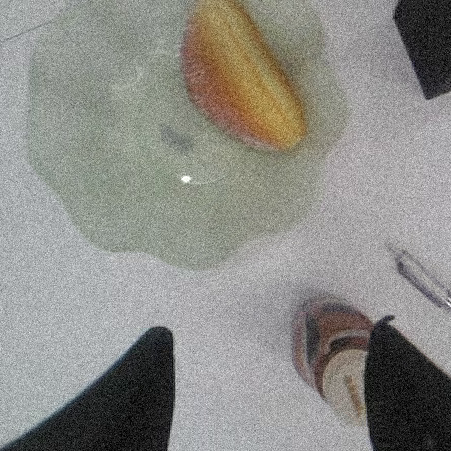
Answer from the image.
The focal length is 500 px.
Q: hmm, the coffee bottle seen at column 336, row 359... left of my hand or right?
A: Right
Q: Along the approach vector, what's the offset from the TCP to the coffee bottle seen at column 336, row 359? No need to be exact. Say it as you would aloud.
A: Nine centimetres
